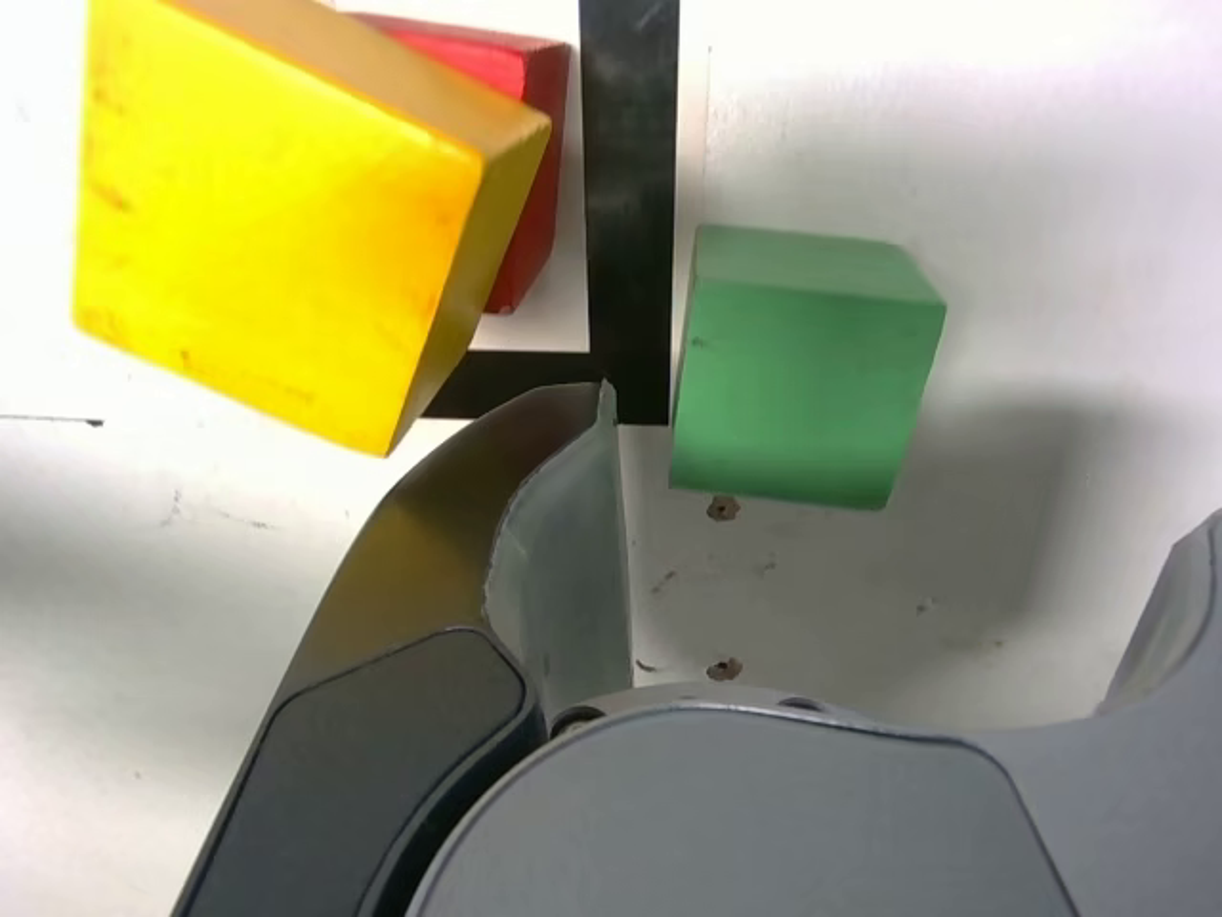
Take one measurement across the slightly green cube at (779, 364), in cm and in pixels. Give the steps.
True size ≈ 3.9 cm
Edges: (684, 353), (925, 383)
Size in the image = √((925 - 684)² + (383 - 353)²) = 243 px
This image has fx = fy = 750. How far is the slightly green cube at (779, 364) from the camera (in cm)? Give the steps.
Depth = focal length × true size / size in the image = 750 × 3.9 / 243 = 12.0 cm
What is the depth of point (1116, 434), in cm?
16.4
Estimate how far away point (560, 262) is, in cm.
15.8
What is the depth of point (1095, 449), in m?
0.166
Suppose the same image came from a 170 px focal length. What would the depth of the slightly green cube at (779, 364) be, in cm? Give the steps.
Depth = focal length × true size / size in the image = 170 × 3.9 / 243 = 2.7 cm
